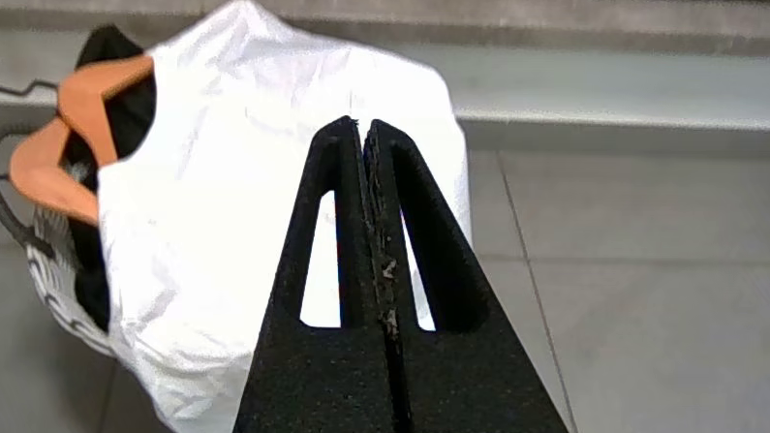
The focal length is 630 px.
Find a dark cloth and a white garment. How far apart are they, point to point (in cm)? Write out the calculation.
Dark cloth: at (132, 107), depth ≈ 65.7 cm
White garment: at (261, 80), depth ≈ 65.5 cm
Difference in the image plane ≈ 13.7 cm
Depth difference = 65.7 - 65.5 = 0.2 cm
Distance = √(difference in the image plane² + depth difference²) = √(13.7² + 0.2²) = 13.7 cm
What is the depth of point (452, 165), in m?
0.532
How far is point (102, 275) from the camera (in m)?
0.564
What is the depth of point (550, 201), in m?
1.025
